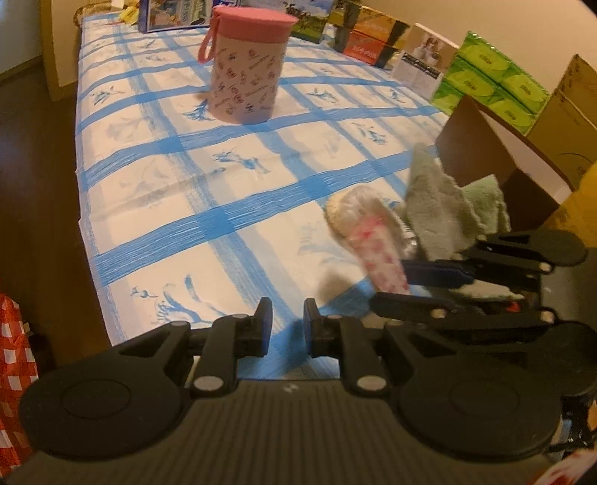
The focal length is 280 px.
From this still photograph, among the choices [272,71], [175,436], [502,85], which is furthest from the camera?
[502,85]

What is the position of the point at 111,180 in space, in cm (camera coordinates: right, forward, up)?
(-16.9, 22.0, 5.3)

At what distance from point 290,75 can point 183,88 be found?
207 mm

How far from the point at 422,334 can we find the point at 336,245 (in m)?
0.158

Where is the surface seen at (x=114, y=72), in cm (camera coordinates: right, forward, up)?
(-30.1, 34.4, 27.9)

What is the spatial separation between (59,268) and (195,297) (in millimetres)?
768

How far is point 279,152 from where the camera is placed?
298mm

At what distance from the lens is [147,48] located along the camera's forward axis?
0.430 meters

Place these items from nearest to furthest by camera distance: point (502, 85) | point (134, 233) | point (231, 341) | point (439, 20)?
1. point (231, 341)
2. point (134, 233)
3. point (502, 85)
4. point (439, 20)

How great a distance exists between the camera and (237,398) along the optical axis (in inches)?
2.16

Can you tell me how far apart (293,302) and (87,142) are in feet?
0.943

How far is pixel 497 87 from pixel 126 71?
0.811 metres

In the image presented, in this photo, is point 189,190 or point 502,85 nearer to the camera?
point 189,190

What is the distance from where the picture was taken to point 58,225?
69.6cm

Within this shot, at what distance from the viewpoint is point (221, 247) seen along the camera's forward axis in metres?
0.210

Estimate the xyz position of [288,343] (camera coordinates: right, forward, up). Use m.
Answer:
(-0.001, 0.179, -0.073)

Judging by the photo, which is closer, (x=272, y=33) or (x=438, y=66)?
(x=272, y=33)

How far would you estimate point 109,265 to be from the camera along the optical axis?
0.176 metres

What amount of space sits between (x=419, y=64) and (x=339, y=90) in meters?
0.337

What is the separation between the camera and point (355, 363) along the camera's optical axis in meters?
0.070

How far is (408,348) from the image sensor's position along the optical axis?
0.075 metres

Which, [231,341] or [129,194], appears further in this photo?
[129,194]

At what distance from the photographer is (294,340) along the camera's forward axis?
0.181 metres
